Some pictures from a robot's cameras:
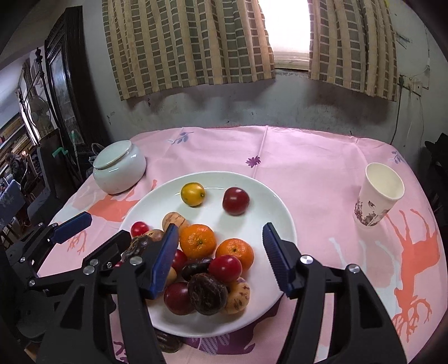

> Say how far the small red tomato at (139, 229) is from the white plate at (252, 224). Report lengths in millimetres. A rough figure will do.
167
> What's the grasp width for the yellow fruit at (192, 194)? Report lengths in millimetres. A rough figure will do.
40
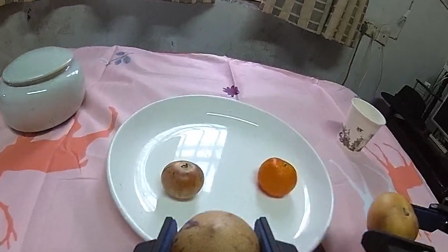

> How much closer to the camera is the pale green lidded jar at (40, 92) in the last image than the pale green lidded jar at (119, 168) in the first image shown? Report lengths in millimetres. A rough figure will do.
93
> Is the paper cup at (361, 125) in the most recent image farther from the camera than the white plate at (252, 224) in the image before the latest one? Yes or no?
yes
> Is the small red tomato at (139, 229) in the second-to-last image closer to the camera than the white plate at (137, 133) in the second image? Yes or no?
yes
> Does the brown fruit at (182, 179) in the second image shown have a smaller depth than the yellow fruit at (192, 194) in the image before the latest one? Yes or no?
yes
